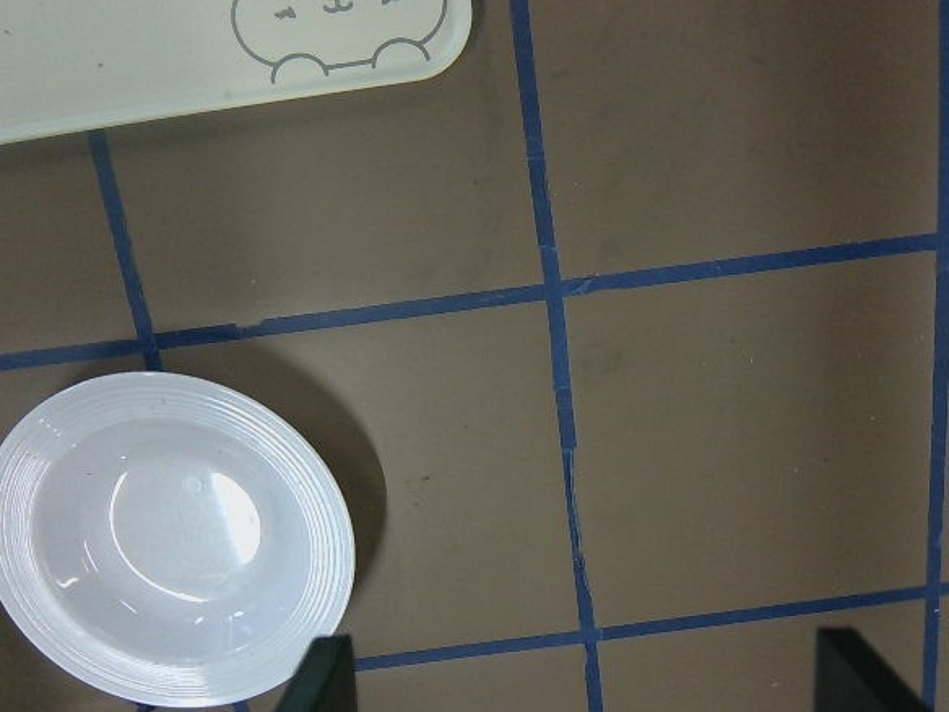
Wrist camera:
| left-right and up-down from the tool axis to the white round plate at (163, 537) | Left: 242 mm; down: 80 mm |
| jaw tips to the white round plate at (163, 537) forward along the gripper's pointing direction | 312 mm |
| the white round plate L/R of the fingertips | Left |
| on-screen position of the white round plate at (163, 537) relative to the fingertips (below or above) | Above |
